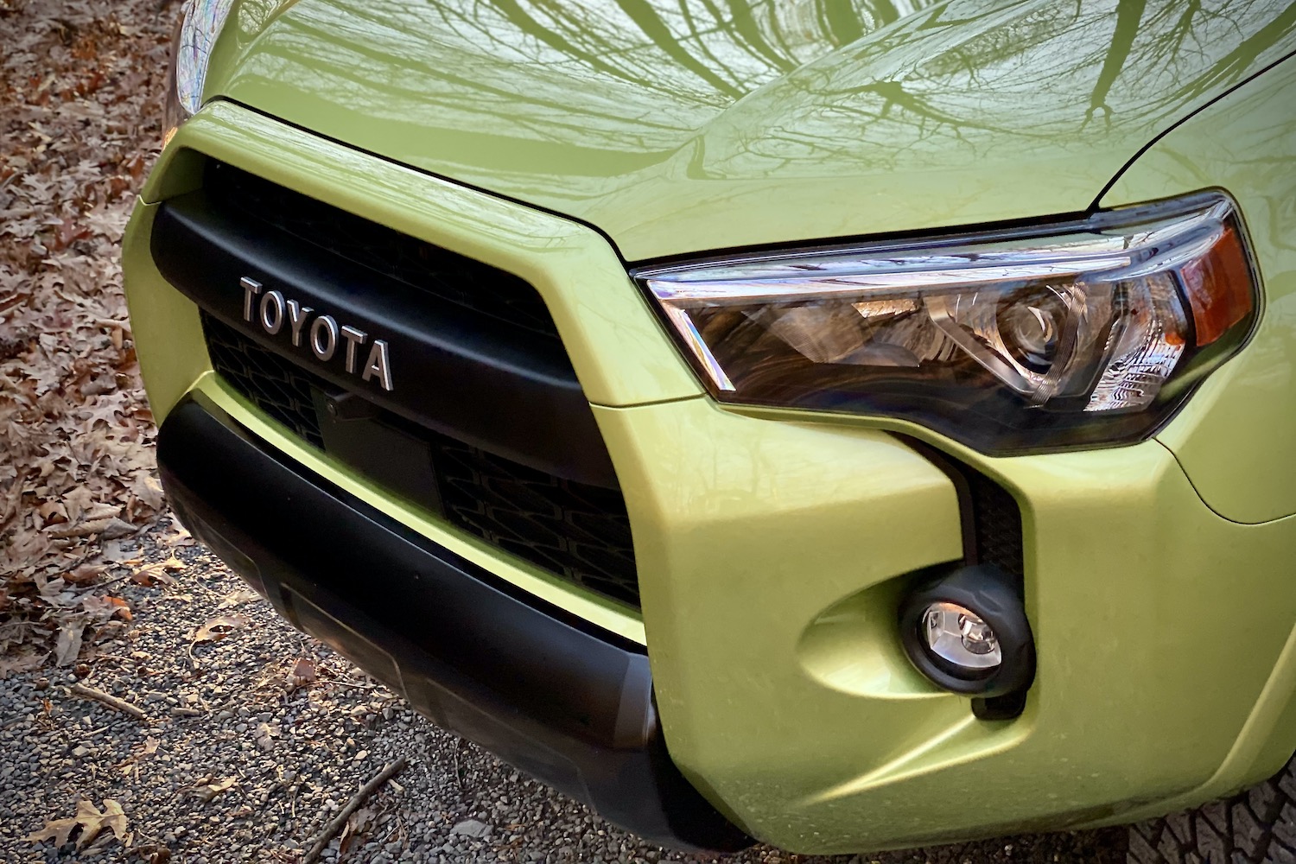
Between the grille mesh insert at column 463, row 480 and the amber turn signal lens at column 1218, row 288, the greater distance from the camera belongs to the grille mesh insert.
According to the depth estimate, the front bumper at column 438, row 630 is 199 cm from the camera.
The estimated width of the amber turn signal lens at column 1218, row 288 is 7 cm.
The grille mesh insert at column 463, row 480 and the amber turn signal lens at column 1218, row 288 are 88 cm apart.
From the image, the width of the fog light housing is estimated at 13 cm.
